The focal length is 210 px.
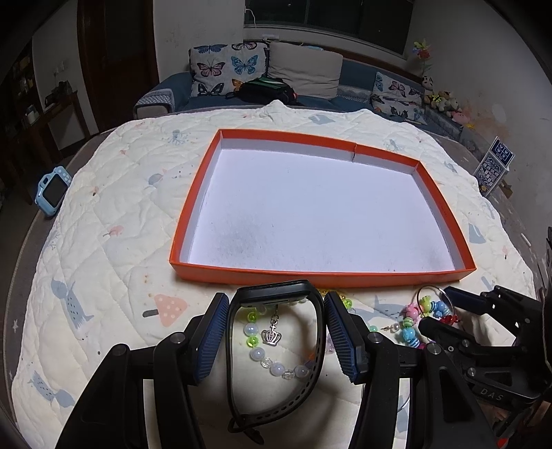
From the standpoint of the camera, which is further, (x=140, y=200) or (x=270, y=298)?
(x=140, y=200)

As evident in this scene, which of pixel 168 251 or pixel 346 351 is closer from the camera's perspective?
pixel 346 351

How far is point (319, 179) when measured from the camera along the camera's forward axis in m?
0.241

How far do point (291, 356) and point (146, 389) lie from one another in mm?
112

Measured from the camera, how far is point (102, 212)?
0.194 metres

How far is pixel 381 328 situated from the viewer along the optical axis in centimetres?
14.9

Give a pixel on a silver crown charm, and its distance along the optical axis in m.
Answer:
(271, 337), 0.141 m

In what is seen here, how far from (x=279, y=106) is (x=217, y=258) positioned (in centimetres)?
32.0

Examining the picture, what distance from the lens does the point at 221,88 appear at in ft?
4.112

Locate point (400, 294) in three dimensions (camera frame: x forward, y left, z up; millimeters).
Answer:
(168, -115, -50)

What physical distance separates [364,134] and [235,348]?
0.386 metres

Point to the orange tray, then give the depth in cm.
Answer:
[324, 275], 14.1 cm

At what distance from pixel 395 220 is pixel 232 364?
8.68 inches

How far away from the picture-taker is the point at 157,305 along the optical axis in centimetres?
14.3

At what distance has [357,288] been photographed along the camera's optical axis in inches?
6.66

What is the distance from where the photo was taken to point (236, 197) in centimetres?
21.1

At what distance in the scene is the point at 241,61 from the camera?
3.857 ft

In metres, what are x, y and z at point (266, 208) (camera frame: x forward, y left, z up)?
(0.207, 0.010, 0.031)

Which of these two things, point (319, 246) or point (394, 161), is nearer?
point (319, 246)

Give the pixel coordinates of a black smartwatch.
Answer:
(273,294)
